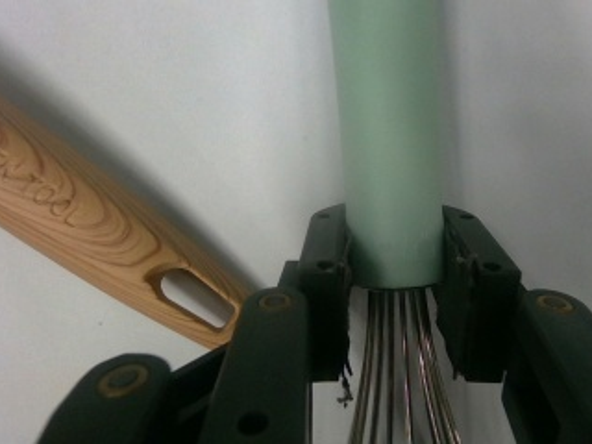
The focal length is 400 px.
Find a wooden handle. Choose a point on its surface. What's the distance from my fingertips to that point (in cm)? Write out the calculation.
Where the fingertips would meet: pixel (382, 245), depth ≈ 11.2 cm
Wooden handle: pixel (32, 184), depth ≈ 9.0 cm
Forward = object depth − fingertip depth = 9.0 − 11.2 = -2.2 cm
Right of the fingertips ≈ -8.1 cm
Down from the fingertips ≈ -1.5 cm
Straight-line distance = √(forward² + right² + down²) = √((-2.2)² + (-8.1)² + (-1.5)²) = 8.5 cm
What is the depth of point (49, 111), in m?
0.108
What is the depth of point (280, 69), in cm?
10.5
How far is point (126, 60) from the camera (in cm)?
10.6
